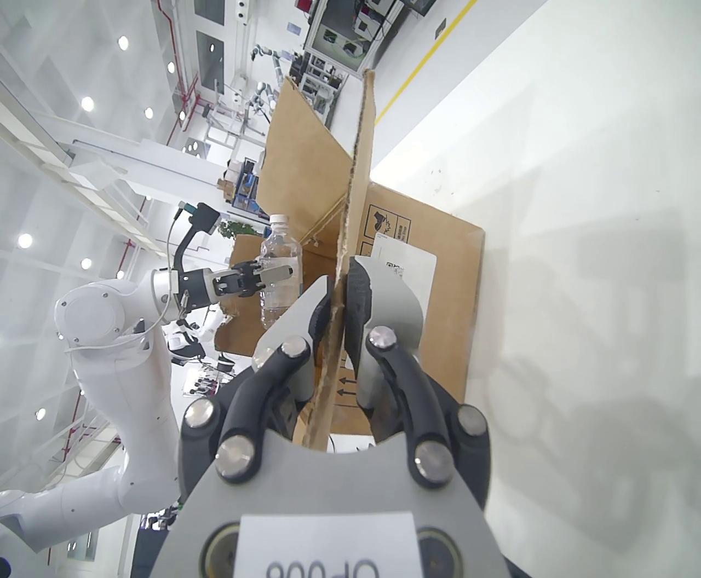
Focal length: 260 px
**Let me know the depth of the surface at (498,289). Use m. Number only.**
0.26

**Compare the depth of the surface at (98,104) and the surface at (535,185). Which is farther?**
surface at (98,104)

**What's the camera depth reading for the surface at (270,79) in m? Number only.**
4.85

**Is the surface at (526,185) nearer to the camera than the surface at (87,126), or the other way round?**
surface at (526,185)

